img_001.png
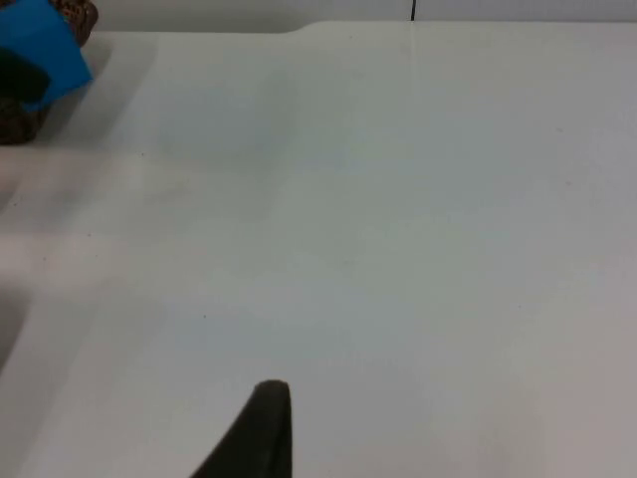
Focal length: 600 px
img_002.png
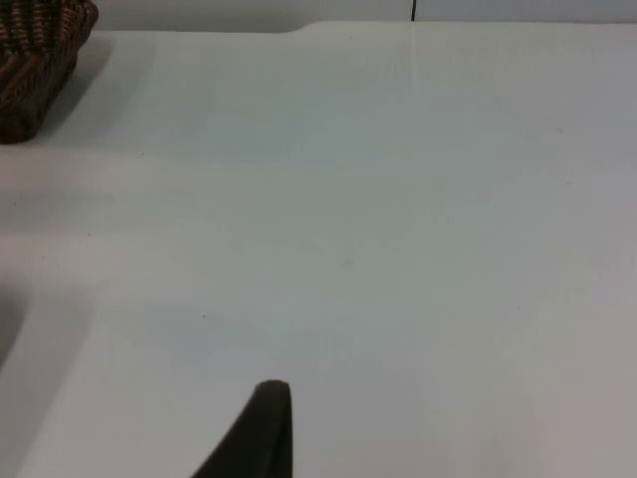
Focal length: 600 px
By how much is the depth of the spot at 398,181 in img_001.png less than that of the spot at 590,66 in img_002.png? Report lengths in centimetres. 11.3 cm
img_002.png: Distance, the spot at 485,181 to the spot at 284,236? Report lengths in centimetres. 19.1 cm
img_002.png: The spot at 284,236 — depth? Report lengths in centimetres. 51.2 cm
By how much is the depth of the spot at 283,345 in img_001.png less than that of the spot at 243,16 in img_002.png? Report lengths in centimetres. 29.3 cm
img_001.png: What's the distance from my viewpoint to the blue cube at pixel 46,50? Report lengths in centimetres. 40.0 cm
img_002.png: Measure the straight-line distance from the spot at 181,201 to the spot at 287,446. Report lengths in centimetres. 46.6 cm
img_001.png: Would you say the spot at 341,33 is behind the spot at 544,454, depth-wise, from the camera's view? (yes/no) yes
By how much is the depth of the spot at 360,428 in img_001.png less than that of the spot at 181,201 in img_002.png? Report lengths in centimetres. 14.1 cm
